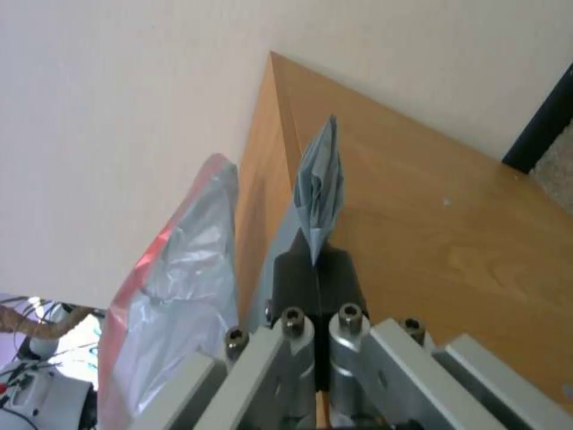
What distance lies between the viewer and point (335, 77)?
13.96 inches

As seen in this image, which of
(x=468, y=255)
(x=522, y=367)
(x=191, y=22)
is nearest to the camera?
(x=522, y=367)

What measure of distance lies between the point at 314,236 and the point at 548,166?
494 millimetres

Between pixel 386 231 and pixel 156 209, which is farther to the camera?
pixel 156 209

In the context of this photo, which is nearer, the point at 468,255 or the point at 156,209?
the point at 468,255

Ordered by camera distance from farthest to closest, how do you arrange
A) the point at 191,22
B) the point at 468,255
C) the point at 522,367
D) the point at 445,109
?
the point at 445,109, the point at 191,22, the point at 468,255, the point at 522,367

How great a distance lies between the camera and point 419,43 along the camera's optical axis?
347 millimetres

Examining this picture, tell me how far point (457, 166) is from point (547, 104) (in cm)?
20.3

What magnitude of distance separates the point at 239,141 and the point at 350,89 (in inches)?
5.90

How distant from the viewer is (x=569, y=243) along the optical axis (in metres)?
0.312

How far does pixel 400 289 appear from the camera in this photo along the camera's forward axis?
0.156 m

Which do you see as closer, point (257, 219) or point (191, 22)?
point (257, 219)

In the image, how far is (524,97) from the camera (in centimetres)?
39.8

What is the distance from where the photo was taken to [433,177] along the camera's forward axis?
27.3 cm

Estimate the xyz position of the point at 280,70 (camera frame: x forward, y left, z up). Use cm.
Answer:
(29.8, 0.6, 11.1)

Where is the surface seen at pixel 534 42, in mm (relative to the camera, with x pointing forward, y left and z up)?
(363, -314, 164)

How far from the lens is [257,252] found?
217 mm

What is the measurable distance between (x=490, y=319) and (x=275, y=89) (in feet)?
0.684

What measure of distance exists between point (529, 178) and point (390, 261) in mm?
418

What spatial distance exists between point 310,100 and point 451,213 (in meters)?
0.146

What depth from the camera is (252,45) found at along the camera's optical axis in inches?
12.81

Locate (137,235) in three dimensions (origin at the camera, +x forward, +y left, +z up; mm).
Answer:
(433, 225, -24)

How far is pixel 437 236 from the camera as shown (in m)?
0.205
